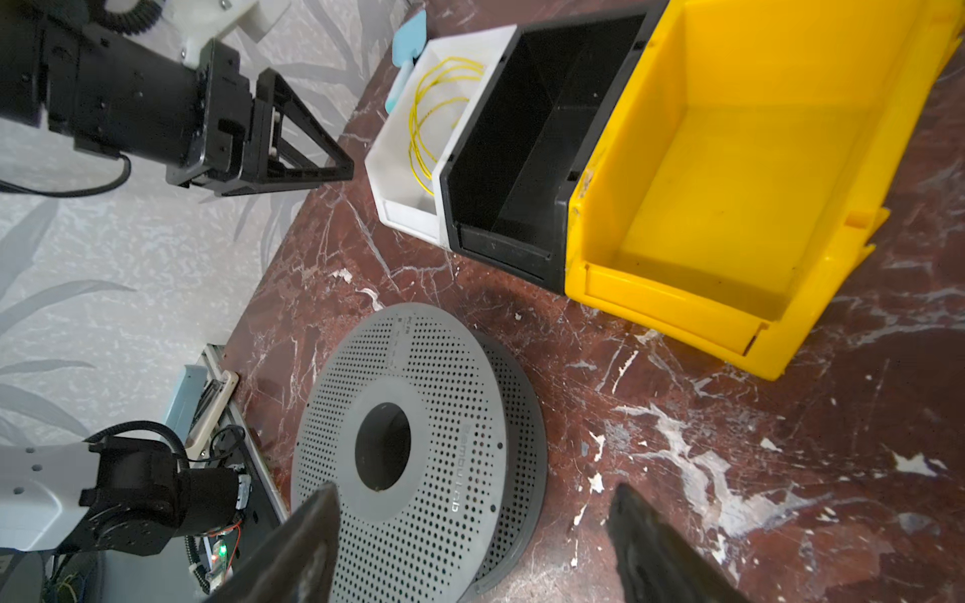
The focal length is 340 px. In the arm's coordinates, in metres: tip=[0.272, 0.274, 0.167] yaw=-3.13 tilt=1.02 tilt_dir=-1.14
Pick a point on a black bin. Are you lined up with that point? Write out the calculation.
Black bin: pixel (500, 247)
Going straight down, the gripper lands at: (604, 480)
Offset right in the picture ≈ -0.044 m
Offset up in the picture ≈ 0.157 m
Picture right, in the arm's axes = (cos(yaw), sin(yaw)) = (cos(-3.13), sin(-3.13)) = (-1.000, -0.012)
Picture up, in the arm's axes = (-sin(yaw), cos(yaw)) = (0.012, -1.000)
Move = offset right · picture right + offset up · picture up = -0.044 · (-1.000, -0.012) + 0.157 · (0.012, -1.000) = (0.046, -0.156) m
Goal = tip + move = (0.272, 0.274) + (0.046, -0.156) = (0.318, 0.118) m
Distance to move = √(0.046² + (-0.156)²) = 0.163 m
Lined up (within 0.02 m)? 0.163 ≥ 0.02, so no
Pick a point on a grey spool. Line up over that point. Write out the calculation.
Grey spool: pixel (444, 375)
Going straight down, the gripper lands at: (604, 480)
Offset right in the picture ≈ -0.079 m
Offset up in the picture ≈ 0.061 m
Picture right, in the arm's axes = (cos(yaw), sin(yaw)) = (cos(-3.13), sin(-3.13)) = (-1.000, -0.012)
Picture up, in the arm's axes = (-sin(yaw), cos(yaw)) = (0.012, -1.000)
Move = offset right · picture right + offset up · picture up = -0.079 · (-1.000, -0.012) + 0.061 · (0.012, -1.000) = (0.080, -0.060) m
Goal = tip + move = (0.272, 0.274) + (0.080, -0.060) = (0.352, 0.214) m
Distance to move = √(0.080² + (-0.060)²) = 0.100 m
Lined up before the move (within 0.02 m)? 0.100 ≥ 0.02, so no
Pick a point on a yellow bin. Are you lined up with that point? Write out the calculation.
Yellow bin: pixel (674, 308)
Going straight down, the gripper lands at: (604, 480)
Offset right in the picture ≈ 0.062 m
Offset up in the picture ≈ 0.082 m
Picture right, in the arm's axes = (cos(yaw), sin(yaw)) = (cos(-3.13), sin(-3.13)) = (-1.000, -0.012)
Picture up, in the arm's axes = (-sin(yaw), cos(yaw)) = (0.012, -1.000)
Move = offset right · picture right + offset up · picture up = 0.062 · (-1.000, -0.012) + 0.082 · (0.012, -1.000) = (-0.061, -0.083) m
Goal = tip + move = (0.272, 0.274) + (-0.061, -0.083) = (0.211, 0.191) m
Distance to move = √((-0.061)² + (-0.083)²) = 0.103 m
Lined up (within 0.02 m)? 0.103 ≥ 0.02, so no
